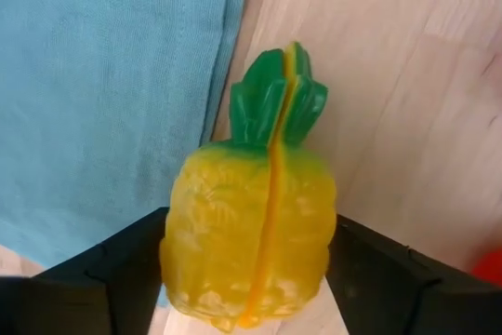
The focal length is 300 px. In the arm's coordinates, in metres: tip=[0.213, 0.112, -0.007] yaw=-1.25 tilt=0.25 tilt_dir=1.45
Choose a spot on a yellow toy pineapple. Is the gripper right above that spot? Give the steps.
Yellow toy pineapple: pixel (248, 232)
Going straight down, the gripper lands at: (245, 223)
Gap right in the picture ≈ 0.005 m
Gap up in the picture ≈ 0.011 m (measured parallel to the ground, though from here the point appears below the landing spot)
Picture right, in the arm's axes = (cos(yaw), sin(yaw)) = (cos(-1.25), sin(-1.25)) = (0.315, -0.949)
Picture up, in the arm's axes = (-sin(yaw), cos(yaw)) = (0.949, 0.315)
Move = gap right · picture right + gap up · picture up = 0.005 · (0.315, -0.949) + 0.011 · (0.949, 0.315) = (0.012, -0.001) m
Goal = tip + move = (0.213, 0.112) + (0.012, -0.001) = (0.225, 0.111) m
Length of the move = √(0.012² + (-0.001)²) = 0.012 m
Lined up (within 0.02 m)? 0.012 < 0.02, so yes
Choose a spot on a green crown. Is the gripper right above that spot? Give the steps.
Green crown: pixel (275, 93)
Going straight down, the gripper lands at: (245, 223)
Gap right in the picture ≈ 0.010 m
Gap up in the picture ≈ 0.045 m
Picture right, in the arm's axes = (cos(yaw), sin(yaw)) = (cos(-1.25), sin(-1.25)) = (0.315, -0.949)
Picture up, in the arm's axes = (-sin(yaw), cos(yaw)) = (0.949, 0.315)
Move = gap right · picture right + gap up · picture up = 0.010 · (0.315, -0.949) + 0.045 · (0.949, 0.315) = (0.046, 0.005) m
Goal = tip + move = (0.213, 0.112) + (0.046, 0.005) = (0.259, 0.117) m
Length of the move = √(0.046² + 0.005²) = 0.046 m
Lined up (within 0.02 m)? 0.046 ≥ 0.02, so no
